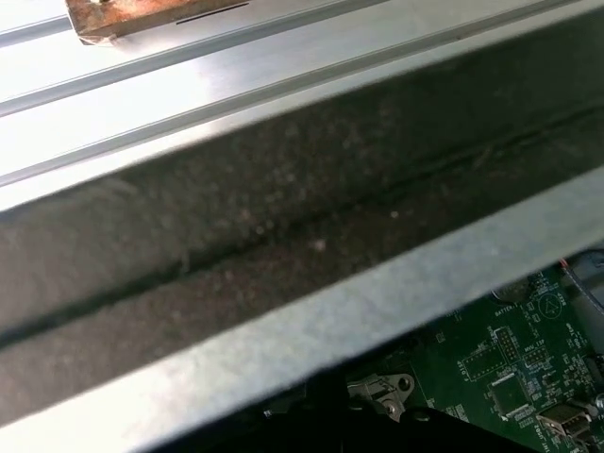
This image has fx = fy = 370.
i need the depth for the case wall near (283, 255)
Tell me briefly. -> Maybe 1.0 in.
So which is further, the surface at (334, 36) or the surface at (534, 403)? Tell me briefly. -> That's the surface at (334, 36).
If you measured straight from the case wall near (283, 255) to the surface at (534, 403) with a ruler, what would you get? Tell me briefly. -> Best guess: 8.0 in.
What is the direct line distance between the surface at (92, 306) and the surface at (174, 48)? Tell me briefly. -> Close to 8.9 in.
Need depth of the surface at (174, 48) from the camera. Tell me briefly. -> Estimated at 8.4 in.
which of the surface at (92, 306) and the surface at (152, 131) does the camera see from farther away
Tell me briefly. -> the surface at (152, 131)
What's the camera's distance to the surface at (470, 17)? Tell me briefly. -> About 9.3 in from the camera.
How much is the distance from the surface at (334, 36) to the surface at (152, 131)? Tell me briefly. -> ~4.8 in
